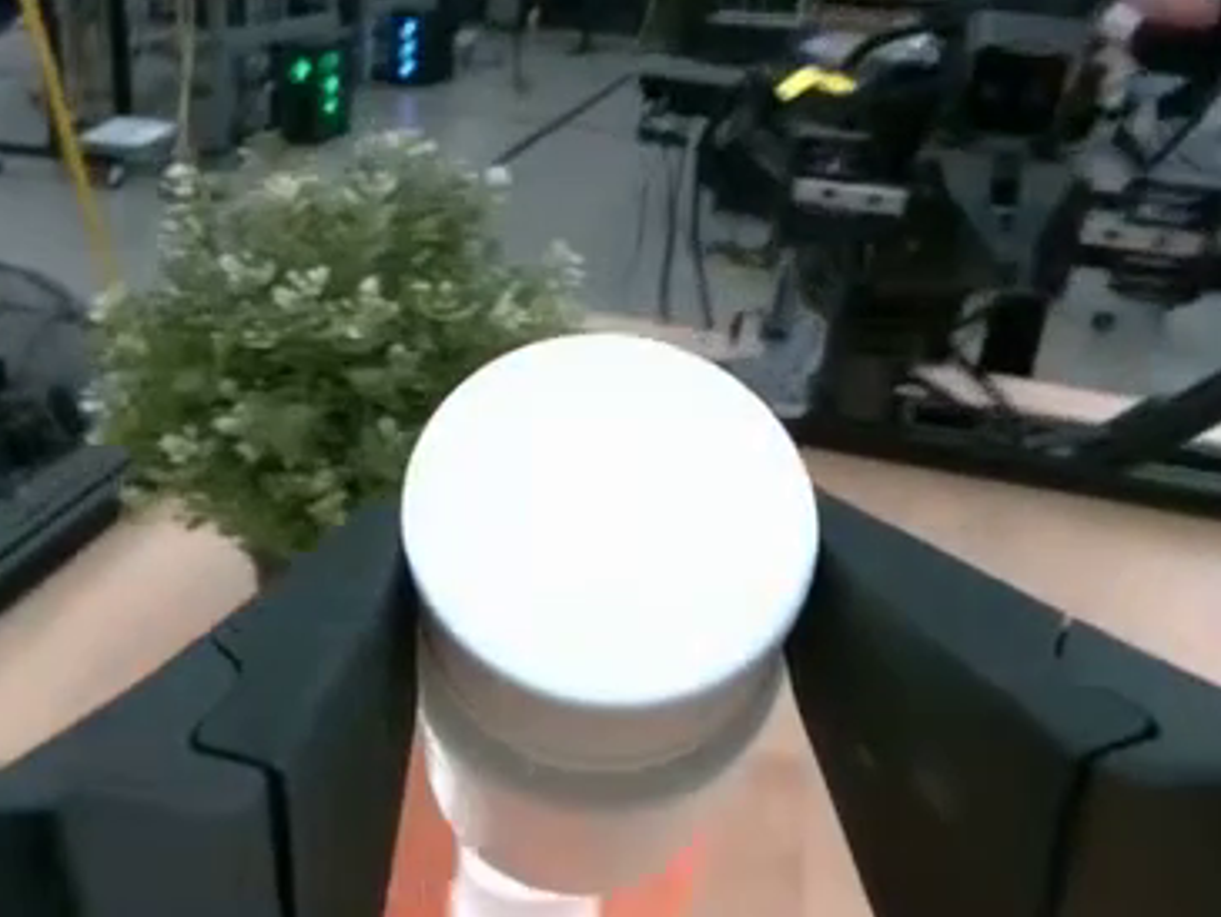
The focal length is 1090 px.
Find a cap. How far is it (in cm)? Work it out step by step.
Location: (613, 520)
Opposite edges: (406, 523), (814, 523)
Size in the image = 814 - 406 = 408 px
Real size ≈ 3.3 cm
Distance from the camera = focal length * real size / size in the image = 1090 * 3.3 / 408 = 8.8 cm
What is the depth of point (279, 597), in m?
0.082
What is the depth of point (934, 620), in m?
0.075
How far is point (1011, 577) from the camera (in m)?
0.551
